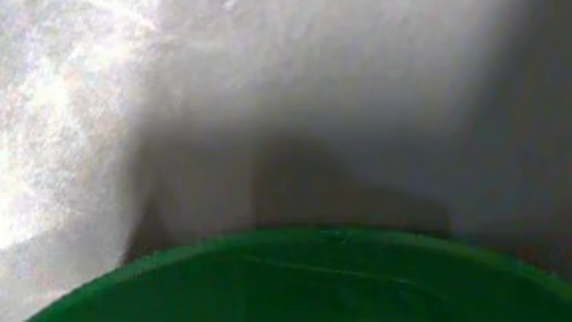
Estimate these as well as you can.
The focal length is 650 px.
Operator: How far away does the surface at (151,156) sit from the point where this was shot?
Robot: 83 millimeters
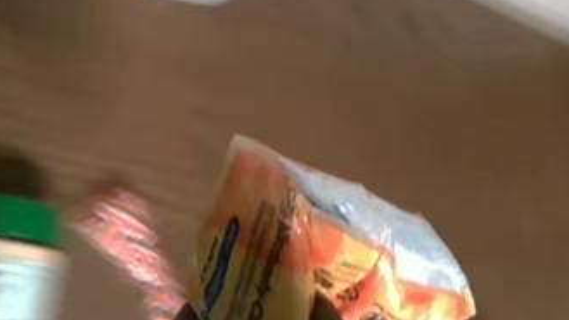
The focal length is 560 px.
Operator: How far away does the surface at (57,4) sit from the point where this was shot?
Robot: 416 millimeters
